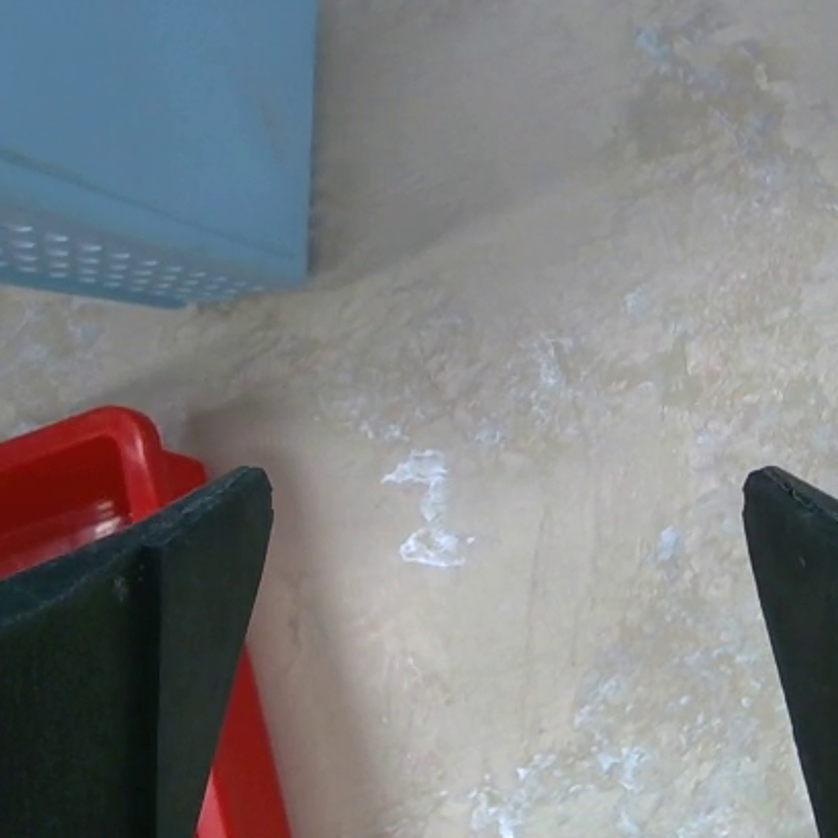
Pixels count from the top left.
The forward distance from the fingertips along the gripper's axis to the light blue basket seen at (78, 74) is 6.6 inches.
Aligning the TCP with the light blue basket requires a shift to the left.
